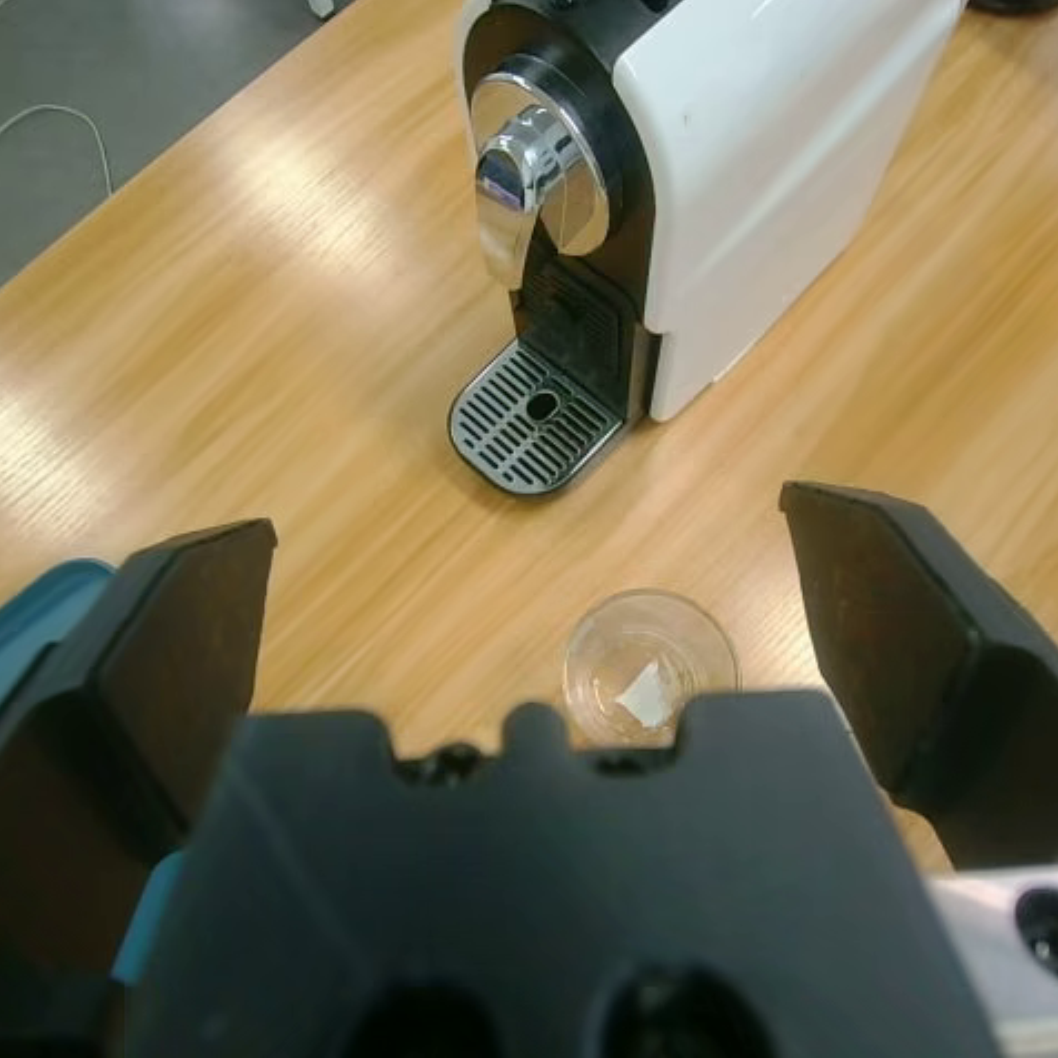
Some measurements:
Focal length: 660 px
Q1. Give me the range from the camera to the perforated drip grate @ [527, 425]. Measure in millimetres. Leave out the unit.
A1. 368

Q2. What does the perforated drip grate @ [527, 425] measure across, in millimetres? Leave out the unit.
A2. 80

